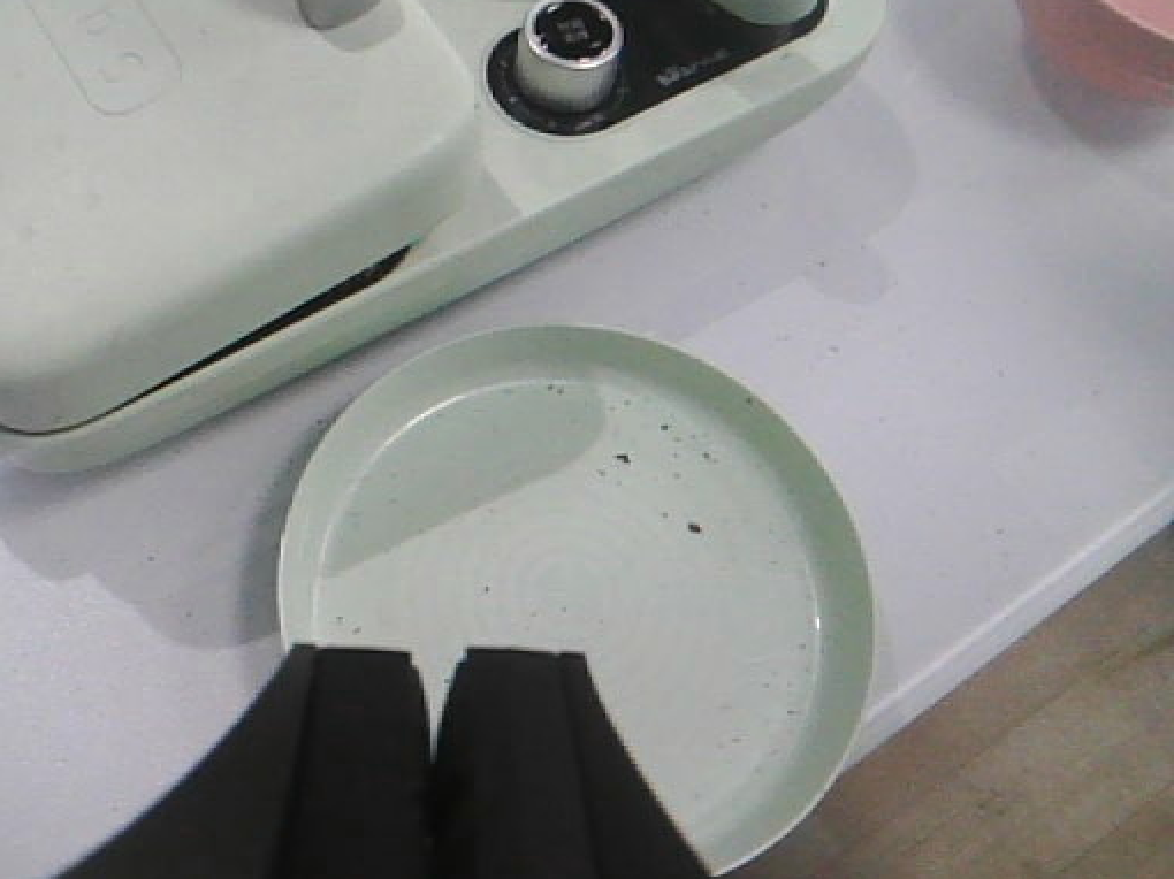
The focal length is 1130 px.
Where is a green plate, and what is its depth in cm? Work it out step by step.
Location: (553, 488)
Edges: (339, 420), (862, 698)
Apparent span = √((862 − 339)² + (698 − 420)²) = 592 px
Physical span ≈ 18.3 cm
Depth = focal length × physical span / apparent span = 1130 × 18.3 / 592 = 34.9 cm
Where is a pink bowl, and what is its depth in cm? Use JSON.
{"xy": [1106, 24], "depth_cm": 44.7}
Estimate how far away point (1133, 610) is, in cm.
120.6
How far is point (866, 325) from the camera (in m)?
0.423
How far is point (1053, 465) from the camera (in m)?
0.402
